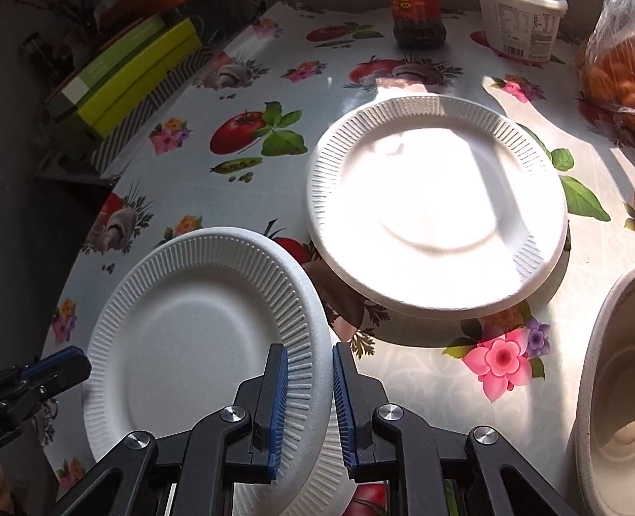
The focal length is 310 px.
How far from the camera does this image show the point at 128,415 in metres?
0.148

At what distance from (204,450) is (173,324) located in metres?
0.120

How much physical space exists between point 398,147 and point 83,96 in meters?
0.493

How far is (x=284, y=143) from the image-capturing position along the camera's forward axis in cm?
26.6

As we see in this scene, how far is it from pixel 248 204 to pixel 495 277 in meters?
0.185

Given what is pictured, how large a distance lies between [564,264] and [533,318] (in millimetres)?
44

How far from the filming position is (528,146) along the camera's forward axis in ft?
0.577

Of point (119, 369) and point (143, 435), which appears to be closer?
point (143, 435)

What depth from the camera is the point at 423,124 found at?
214 millimetres

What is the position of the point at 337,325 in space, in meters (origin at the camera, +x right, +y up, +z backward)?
(0.011, -0.038, -0.172)

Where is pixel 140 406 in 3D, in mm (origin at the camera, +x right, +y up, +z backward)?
(-105, -88, -148)

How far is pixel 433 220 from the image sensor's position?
0.608 feet

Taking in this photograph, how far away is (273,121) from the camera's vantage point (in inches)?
11.49

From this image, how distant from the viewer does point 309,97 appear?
29.7cm

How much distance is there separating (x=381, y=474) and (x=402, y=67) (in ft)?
1.147

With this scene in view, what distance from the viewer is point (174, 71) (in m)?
0.440

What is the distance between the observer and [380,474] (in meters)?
0.065

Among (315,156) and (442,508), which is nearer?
(442,508)

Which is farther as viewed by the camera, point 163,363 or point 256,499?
point 163,363

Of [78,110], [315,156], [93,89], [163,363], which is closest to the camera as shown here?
[163,363]

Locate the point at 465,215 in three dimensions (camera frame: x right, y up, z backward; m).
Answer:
(0.093, 0.027, -0.180)

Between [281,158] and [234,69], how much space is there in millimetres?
235

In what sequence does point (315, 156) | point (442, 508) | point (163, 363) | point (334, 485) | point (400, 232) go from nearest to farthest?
point (442, 508) < point (334, 485) < point (163, 363) < point (400, 232) < point (315, 156)
